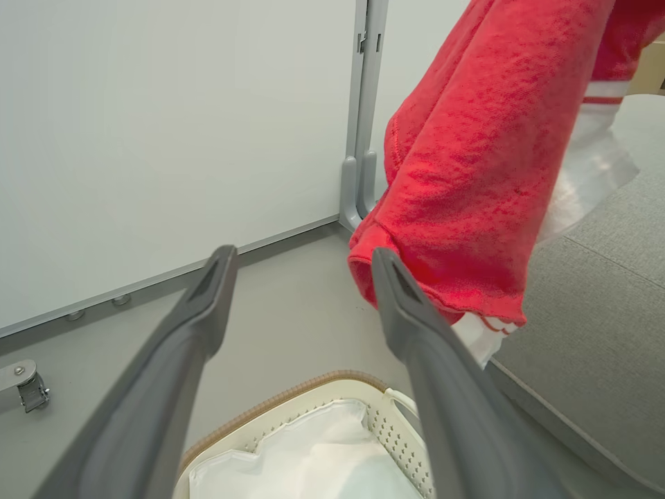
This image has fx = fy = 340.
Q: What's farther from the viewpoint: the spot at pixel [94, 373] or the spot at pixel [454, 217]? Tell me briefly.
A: It's the spot at pixel [94, 373].
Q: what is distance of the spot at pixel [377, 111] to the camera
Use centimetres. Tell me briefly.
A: Looks like 81.9cm.
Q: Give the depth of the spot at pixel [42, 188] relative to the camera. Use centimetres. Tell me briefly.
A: Looks like 47.2cm.
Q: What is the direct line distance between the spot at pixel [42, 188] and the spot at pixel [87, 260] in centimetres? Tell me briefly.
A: approx 15.4cm
